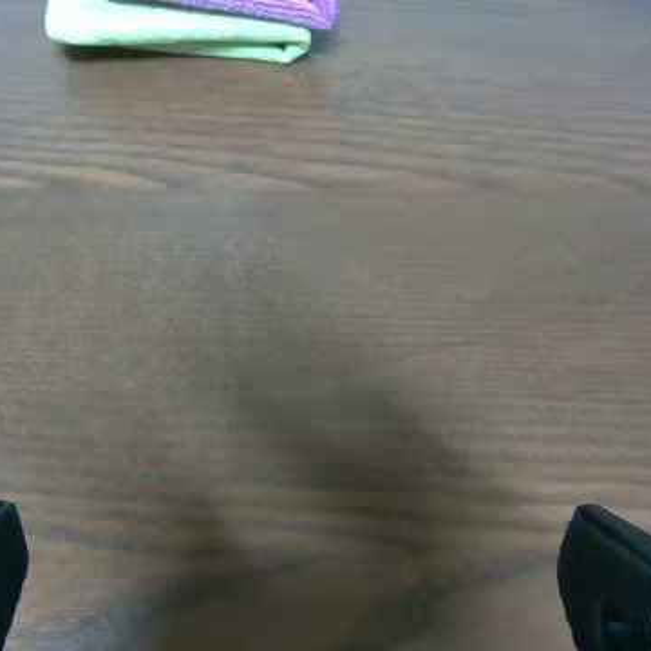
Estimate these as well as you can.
For the fingers to line up with the light green cloth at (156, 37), the hand should shift 3.1 in to the left.
The approach-axis offset between the TCP and the light green cloth is 12.6 in.
